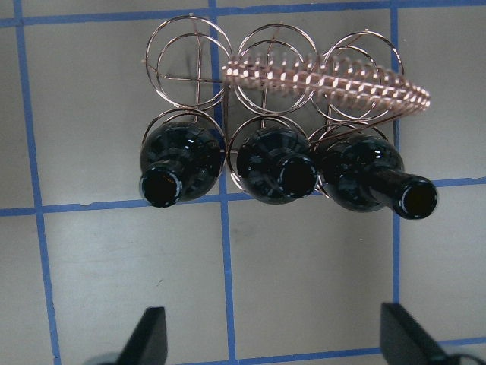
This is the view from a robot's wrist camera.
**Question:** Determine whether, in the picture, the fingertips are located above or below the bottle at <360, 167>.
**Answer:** The fingertips appear below the bottle at <360, 167> in the picture.

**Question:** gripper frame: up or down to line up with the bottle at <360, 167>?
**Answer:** It's up in the gripper's frame.

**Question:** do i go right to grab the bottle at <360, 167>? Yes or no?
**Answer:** Yes.

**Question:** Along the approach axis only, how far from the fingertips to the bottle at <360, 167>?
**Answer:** Something like 5.7in.

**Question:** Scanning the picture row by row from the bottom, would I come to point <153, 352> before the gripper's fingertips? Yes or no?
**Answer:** Yes.

